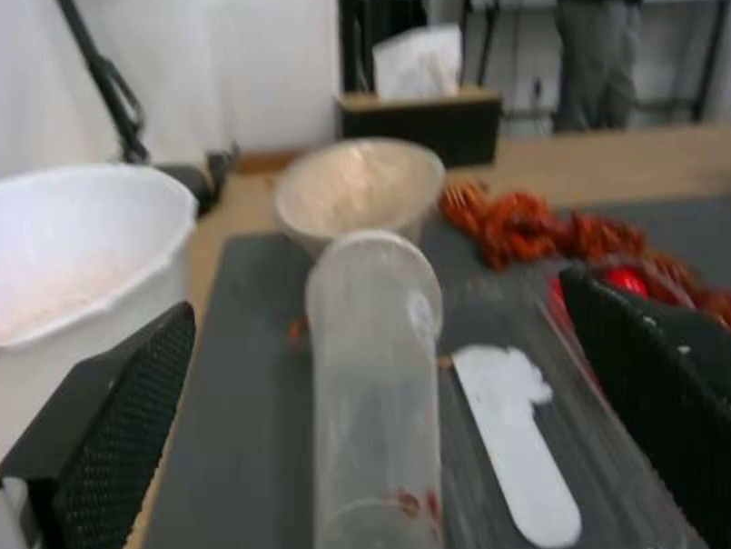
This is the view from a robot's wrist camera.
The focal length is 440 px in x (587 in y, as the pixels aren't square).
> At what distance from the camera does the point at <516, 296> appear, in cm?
Approximately 36.4 cm.
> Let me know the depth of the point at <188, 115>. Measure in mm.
It's roughly 671 mm from the lens.
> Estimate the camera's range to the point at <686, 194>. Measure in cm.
Estimated at 55.9 cm.
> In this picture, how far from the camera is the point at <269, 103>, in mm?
About 642 mm.
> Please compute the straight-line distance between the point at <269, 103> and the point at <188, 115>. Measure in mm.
~137 mm
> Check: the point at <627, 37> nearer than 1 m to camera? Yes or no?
no
